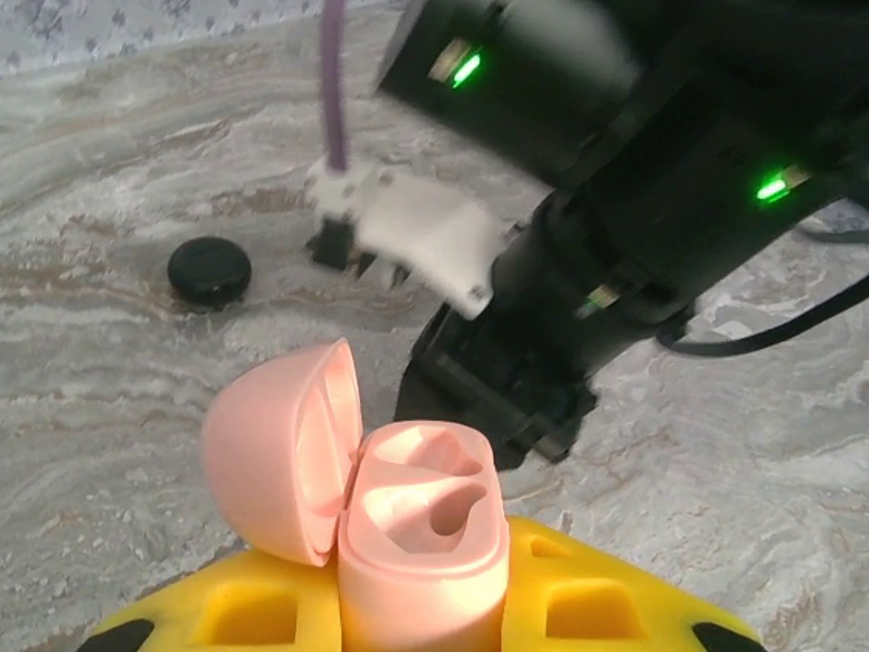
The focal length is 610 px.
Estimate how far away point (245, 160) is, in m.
0.47
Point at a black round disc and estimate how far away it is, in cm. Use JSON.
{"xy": [208, 267], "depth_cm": 36.7}
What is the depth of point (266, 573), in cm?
6.9
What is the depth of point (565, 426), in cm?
21.2
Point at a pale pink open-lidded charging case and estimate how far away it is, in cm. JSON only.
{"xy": [408, 503], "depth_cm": 7.8}
